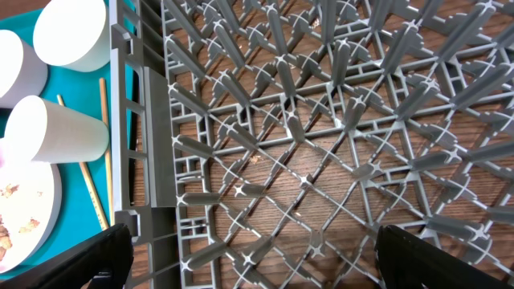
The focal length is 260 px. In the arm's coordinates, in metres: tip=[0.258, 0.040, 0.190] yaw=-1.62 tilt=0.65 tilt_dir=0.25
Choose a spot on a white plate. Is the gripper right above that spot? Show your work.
White plate: at (36, 176)
Going straight down, the gripper lands at: (294, 210)
Error right in the picture ≈ -0.361 m
Error up in the picture ≈ 0.036 m
Picture right, in the arm's axes = (cos(yaw), sin(yaw)) = (cos(-1.62), sin(-1.62)) = (-0.049, -0.999)
Picture up, in the arm's axes = (-sin(yaw), cos(yaw)) = (0.999, -0.049)
Move = error right * picture right + error up * picture up = -0.361 * (-0.049, -0.999) + 0.036 * (0.999, -0.049) = (0.054, 0.359) m
Target = tip + move = (0.258, 0.040) + (0.054, 0.359) = (0.312, 0.399) m
Length of the move = sqrt(0.054^2 + 0.359^2) = 0.363 m
Lined up (within 0.02 m)? 0.363 >= 0.02, so no
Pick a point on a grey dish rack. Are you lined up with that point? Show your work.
Grey dish rack: at (166, 103)
Going straight down, the gripper lands at: (294, 210)
Error right in the picture ≈ -0.153 m
Error up in the picture ≈ 0.124 m
Picture right, in the arm's axes = (cos(yaw), sin(yaw)) = (cos(-1.62), sin(-1.62)) = (-0.049, -0.999)
Picture up, in the arm's axes = (-sin(yaw), cos(yaw)) = (0.999, -0.049)
Move = error right * picture right + error up * picture up = -0.153 * (-0.049, -0.999) + 0.124 * (0.999, -0.049) = (0.131, 0.147) m
Target = tip + move = (0.258, 0.040) + (0.131, 0.147) = (0.389, 0.187) m
Length of the move = sqrt(0.131^2 + 0.147^2) = 0.197 m
Lined up (within 0.02 m)? 0.197 >= 0.02, so no
